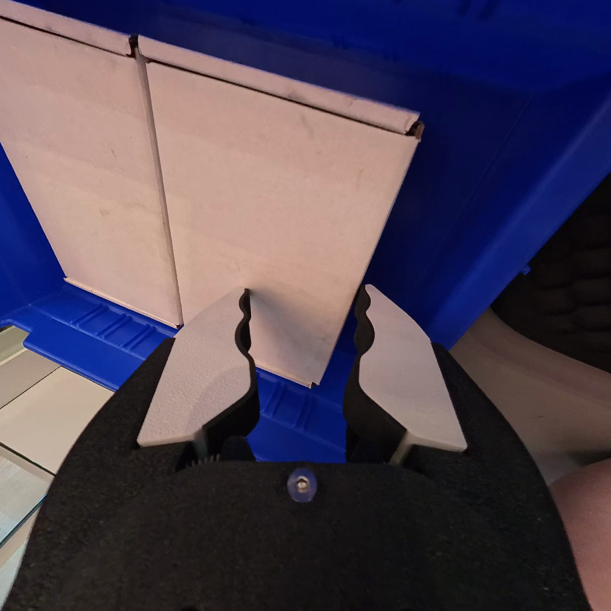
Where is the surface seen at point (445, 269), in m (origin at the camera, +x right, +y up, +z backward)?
(0.072, 0.019, -0.132)

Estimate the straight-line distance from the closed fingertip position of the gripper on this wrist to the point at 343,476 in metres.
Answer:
0.103

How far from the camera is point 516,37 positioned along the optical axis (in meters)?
0.071

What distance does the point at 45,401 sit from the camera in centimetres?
239.9

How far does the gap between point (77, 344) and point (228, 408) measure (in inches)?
7.33

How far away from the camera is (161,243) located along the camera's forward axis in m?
0.146

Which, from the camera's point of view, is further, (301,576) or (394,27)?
(394,27)

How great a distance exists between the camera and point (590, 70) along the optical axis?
0.244ft

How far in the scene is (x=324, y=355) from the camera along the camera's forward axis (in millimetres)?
152

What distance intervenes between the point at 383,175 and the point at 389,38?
5.2 centimetres

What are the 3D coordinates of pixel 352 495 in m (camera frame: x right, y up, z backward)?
(0.009, -0.036, -0.048)

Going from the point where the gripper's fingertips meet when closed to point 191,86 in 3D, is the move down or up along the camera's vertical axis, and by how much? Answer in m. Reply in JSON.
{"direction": "up", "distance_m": 0.071}

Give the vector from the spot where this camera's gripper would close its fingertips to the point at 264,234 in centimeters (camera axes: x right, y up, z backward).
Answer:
(-1.8, 2.4, 2.5)

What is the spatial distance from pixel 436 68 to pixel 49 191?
0.212 metres

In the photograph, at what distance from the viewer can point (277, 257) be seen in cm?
12.4

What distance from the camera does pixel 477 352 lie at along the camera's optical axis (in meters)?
0.182

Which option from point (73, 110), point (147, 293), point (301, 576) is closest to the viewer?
point (301, 576)

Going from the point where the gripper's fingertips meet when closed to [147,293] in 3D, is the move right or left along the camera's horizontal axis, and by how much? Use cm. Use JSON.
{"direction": "left", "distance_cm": 10.8}

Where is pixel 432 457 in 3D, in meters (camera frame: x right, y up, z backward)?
(0.029, -0.034, -0.058)

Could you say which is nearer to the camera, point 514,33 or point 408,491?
point 408,491

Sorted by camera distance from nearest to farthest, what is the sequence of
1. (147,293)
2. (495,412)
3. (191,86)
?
(495,412)
(191,86)
(147,293)

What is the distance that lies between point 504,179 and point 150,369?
5.92 inches

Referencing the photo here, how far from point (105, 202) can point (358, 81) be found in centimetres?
14.6

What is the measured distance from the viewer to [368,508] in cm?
4.7

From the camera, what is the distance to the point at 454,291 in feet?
0.376

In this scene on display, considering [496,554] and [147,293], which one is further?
[147,293]

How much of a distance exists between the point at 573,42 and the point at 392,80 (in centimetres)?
6.7
